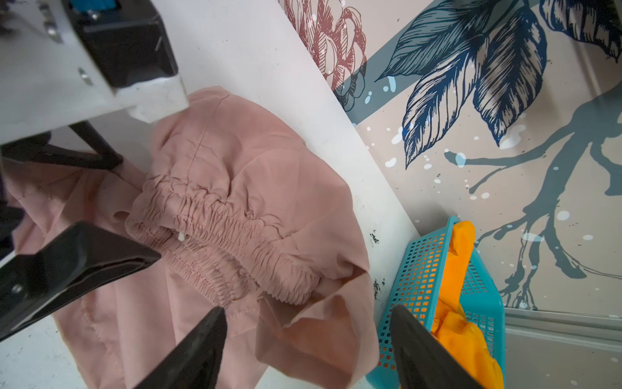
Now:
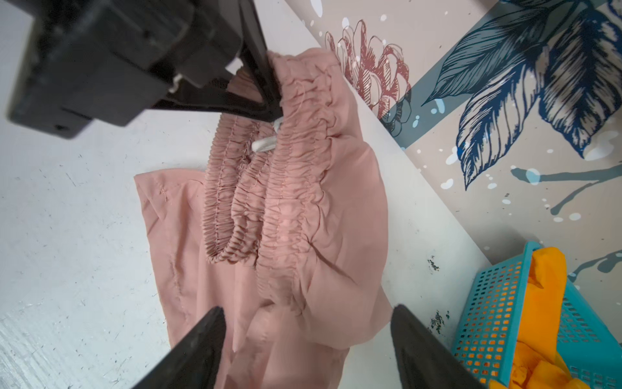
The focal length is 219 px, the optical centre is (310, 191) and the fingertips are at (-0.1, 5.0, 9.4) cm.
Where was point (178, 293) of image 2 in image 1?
[90, 321]
